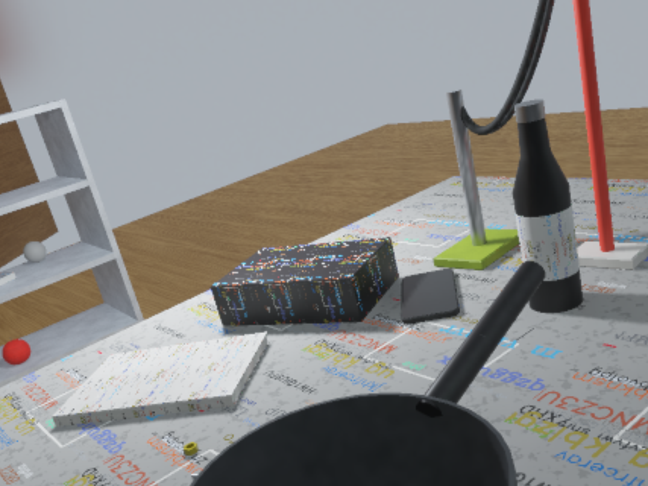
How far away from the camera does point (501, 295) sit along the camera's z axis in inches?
21.68

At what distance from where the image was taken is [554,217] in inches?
30.37

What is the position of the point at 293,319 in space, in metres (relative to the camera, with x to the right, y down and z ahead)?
(-0.040, 0.103, 0.952)

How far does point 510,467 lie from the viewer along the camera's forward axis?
385 mm

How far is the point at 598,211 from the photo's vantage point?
886 millimetres

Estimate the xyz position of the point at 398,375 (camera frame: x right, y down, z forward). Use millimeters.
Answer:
(79, 141, 752)

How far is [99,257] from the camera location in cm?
190.2

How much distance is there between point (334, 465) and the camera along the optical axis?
0.513 metres

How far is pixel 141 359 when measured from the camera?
92.7 centimetres

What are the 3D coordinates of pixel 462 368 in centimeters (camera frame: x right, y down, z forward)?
(9.6, 8.7, 49.3)

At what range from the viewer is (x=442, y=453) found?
1.582 feet

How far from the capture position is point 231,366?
2.752 ft
